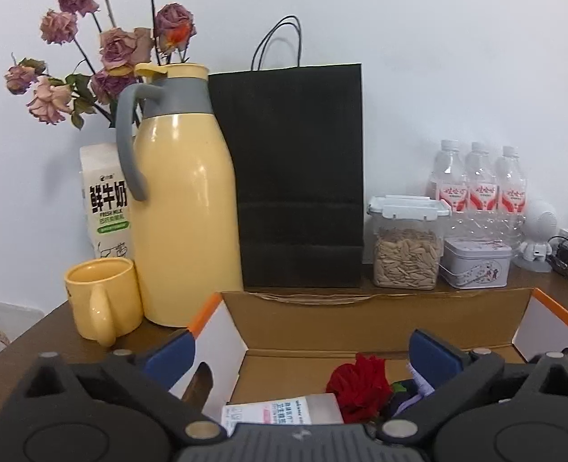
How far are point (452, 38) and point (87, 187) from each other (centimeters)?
66.4

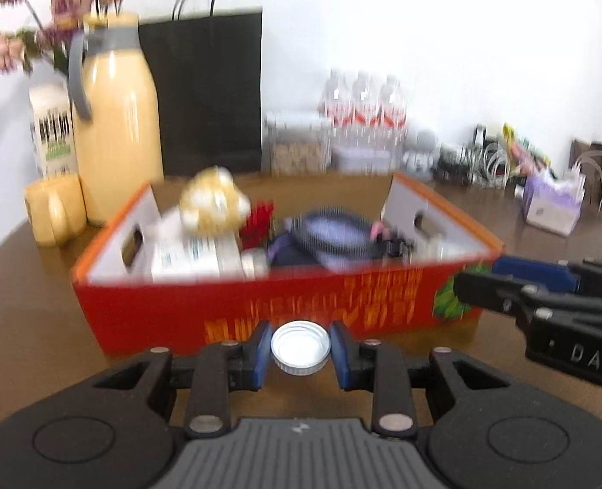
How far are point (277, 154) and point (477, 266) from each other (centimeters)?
42.2

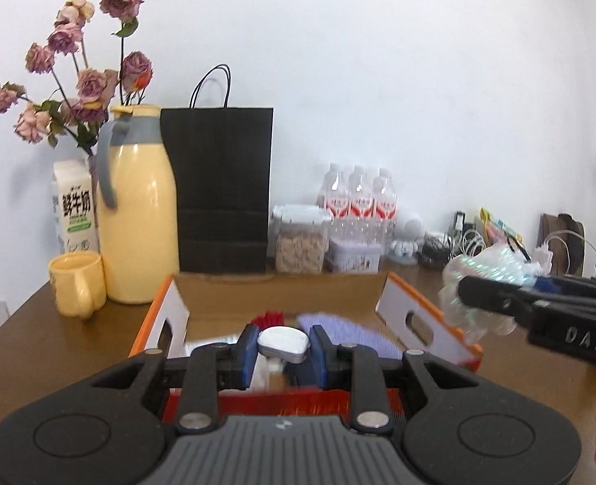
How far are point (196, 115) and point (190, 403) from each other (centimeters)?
56.6

